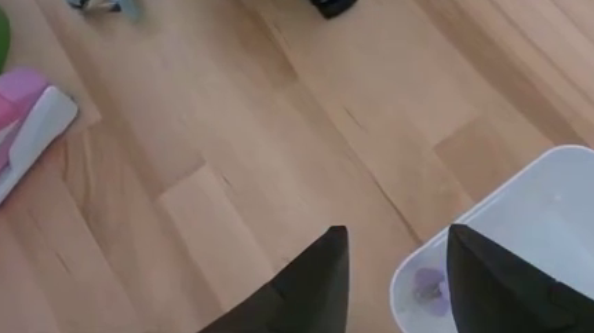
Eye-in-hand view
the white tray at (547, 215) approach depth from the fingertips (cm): 17.8
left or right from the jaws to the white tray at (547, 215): right
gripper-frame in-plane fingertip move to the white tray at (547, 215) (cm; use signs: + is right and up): (11.7, -8.1)
